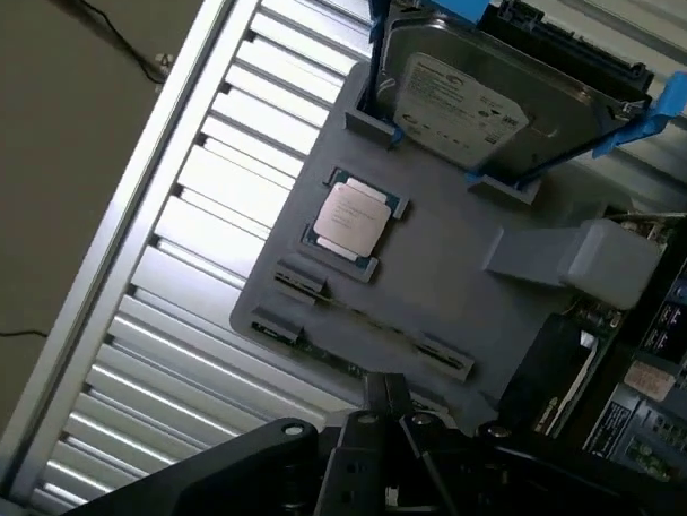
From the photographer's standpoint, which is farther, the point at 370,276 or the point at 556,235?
the point at 370,276

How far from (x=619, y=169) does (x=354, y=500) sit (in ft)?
1.054

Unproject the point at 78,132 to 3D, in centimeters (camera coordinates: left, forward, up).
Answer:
(70.4, 118.0, 33.2)

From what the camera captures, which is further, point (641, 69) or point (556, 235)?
point (556, 235)

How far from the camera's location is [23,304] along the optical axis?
3.950ft

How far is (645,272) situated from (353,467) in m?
0.144

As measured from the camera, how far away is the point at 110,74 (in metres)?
1.170

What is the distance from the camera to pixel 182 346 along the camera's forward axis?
12.70 inches

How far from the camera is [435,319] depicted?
12.09 inches

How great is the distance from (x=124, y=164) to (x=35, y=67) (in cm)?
36.0

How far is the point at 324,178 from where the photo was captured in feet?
0.971

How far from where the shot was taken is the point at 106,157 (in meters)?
1.174

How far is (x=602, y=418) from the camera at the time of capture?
0.295 meters

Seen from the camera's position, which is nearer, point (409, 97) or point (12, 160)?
point (409, 97)

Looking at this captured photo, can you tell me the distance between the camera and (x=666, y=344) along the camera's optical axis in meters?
0.272

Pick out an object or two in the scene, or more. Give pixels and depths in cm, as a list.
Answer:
- grey fixture [462,267]: 30.6 cm
- ram [372,320]: 30.7 cm
- hard drive [485,96]: 19.2 cm
- processor [351,217]: 29.3 cm

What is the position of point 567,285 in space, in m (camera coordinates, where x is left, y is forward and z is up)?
(-0.093, 0.182, -0.011)

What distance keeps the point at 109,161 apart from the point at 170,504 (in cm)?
128.2
